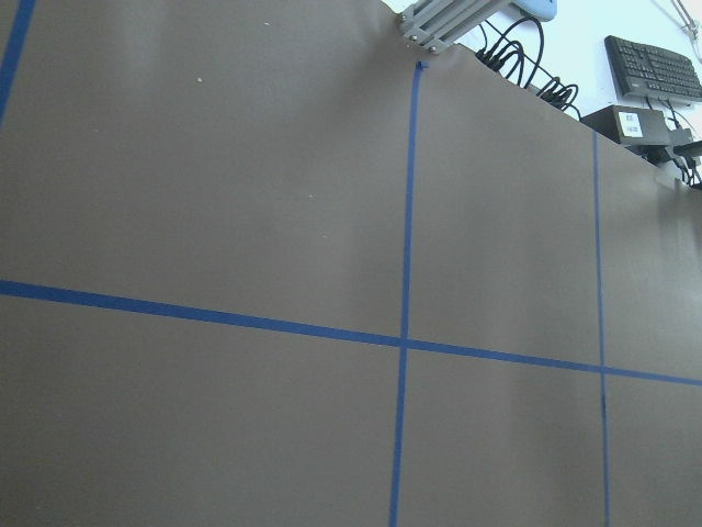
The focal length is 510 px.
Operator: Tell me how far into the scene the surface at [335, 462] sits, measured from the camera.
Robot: around 48 centimetres
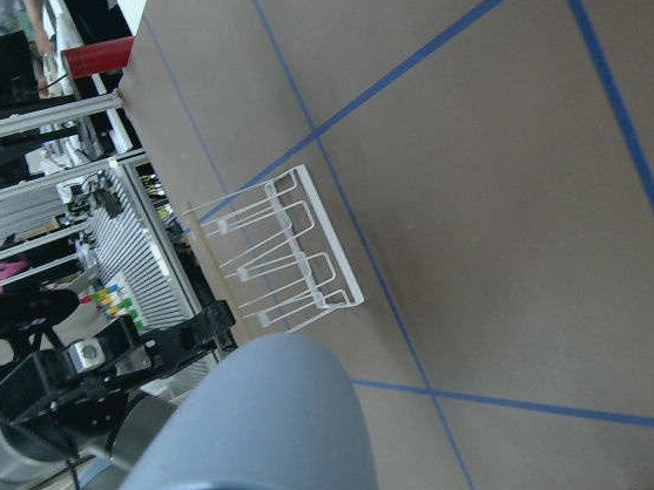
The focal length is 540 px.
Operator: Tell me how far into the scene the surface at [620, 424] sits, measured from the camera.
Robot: around 51 centimetres
